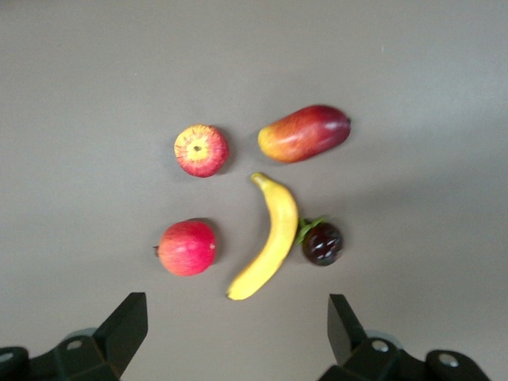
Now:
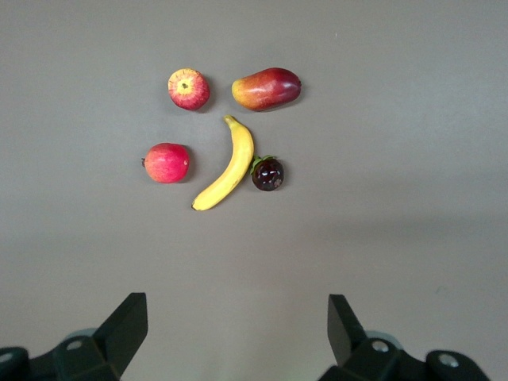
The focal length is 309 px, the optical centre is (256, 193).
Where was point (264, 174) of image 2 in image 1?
[319, 246]
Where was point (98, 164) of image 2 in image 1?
[98, 257]
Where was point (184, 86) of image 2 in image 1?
[196, 149]
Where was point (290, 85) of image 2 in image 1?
[336, 125]
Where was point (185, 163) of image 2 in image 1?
[211, 246]
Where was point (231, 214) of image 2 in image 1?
[278, 297]
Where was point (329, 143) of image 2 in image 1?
[394, 188]
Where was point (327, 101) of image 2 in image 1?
[384, 136]
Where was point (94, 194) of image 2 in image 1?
[99, 295]
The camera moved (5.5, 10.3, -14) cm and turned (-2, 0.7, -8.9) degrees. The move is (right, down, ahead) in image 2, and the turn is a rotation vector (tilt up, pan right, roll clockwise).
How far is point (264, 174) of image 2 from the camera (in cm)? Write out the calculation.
Match in image 1: (319, 246)
Lens distortion: small
Corrected for the turn = (319, 246) rotated by (2, -0.7, 8.9) degrees = (307, 244)
Disparity in y = 244 − 174 = 70 px
Pixels from centre = 244 − 193 = 51 px
Depth = (focal length × move down − pixels from centre × move ahead) ÷ disparity = (309 × 10.3 − 51 × (-14)) ÷ 70 = (3182.7 − (-714)) ÷ 70 = 3896.7 ÷ 70 = 55.7 cm
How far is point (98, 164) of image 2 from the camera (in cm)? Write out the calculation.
Match in image 1: (98, 257)
Lens distortion: small
Corrected for the turn = (98, 257) rotated by (2, -0.7, 8.9) degrees = (87, 221)
Disparity in y = 221 − 164 = 57 px
Pixels from centre = 221 − 193 = 28 px
Depth = (focal length × move down − pixels from centre × move ahead) ÷ disparity = (309 × 10.3 − 28 × (-14)) ÷ 57 = (3182.7 − (-392)) ÷ 57 = 3574.7 ÷ 57 = 62.7 cm
